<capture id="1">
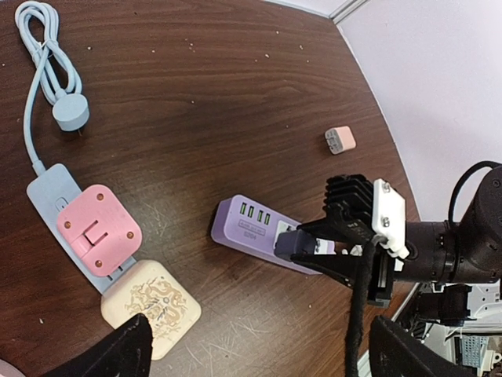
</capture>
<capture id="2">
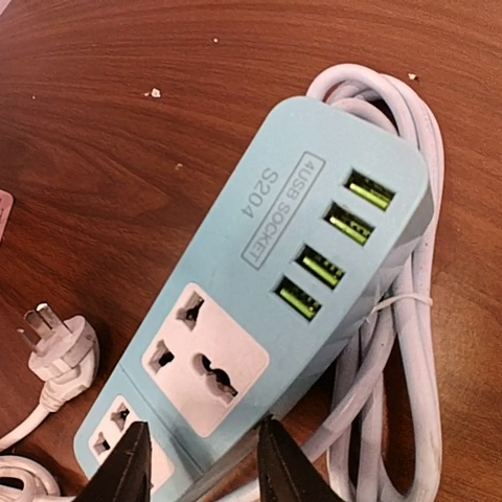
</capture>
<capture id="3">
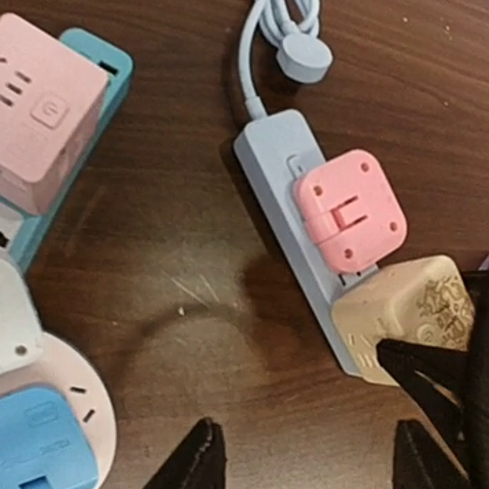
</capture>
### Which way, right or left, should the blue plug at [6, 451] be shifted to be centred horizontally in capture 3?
right

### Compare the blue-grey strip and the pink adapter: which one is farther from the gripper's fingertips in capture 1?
blue-grey strip

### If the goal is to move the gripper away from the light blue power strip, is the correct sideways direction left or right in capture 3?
right

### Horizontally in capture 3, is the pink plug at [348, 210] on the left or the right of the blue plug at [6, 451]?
right

